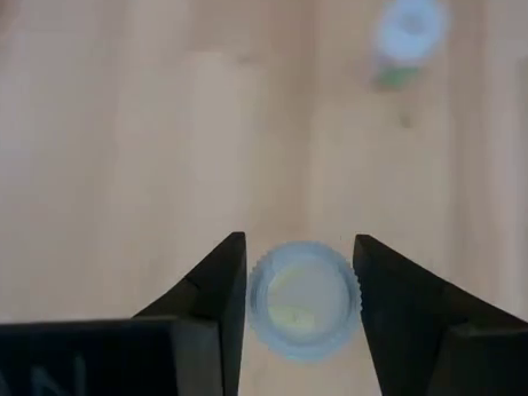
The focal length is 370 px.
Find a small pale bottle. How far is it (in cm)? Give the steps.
Location: (300, 299)
Opposite edges: (305, 242), (305, 359)
Span in the image = 359 - 242 = 117 px
Actual span ≈ 3.2 cm
Distance = focal length · actual span / span in the image = 370 · 3.2 / 117 = 10.1 cm
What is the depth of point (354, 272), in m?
0.10
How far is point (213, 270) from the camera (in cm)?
8.2
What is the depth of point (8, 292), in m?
0.26
